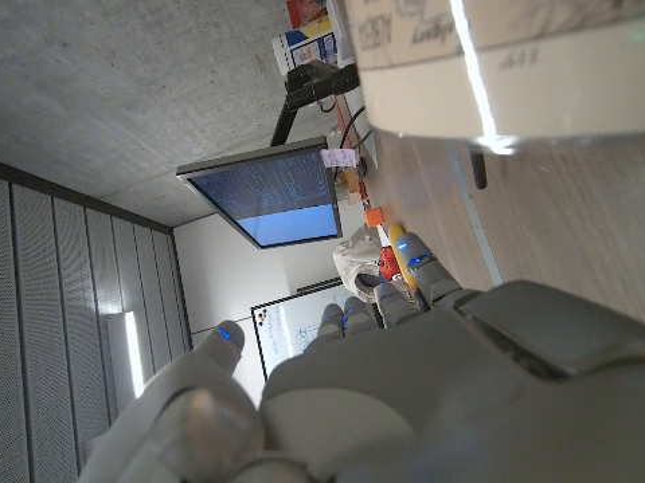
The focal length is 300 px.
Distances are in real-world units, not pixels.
Query: distance the spot at pixel 204,274 and the spot at pixel 466,270
Result: 8.3 feet.
Query: Please determine whether the spot at pixel 466,270 is closer to the camera than the spot at pixel 180,240.
Result: Yes.
Query: The spot at pixel 282,89 vs the spot at pixel 204,274: is the first one nearer the camera?
Result: Yes.
Query: How far back from the lens is the spot at pixel 12,352?
Result: 3.6 feet.
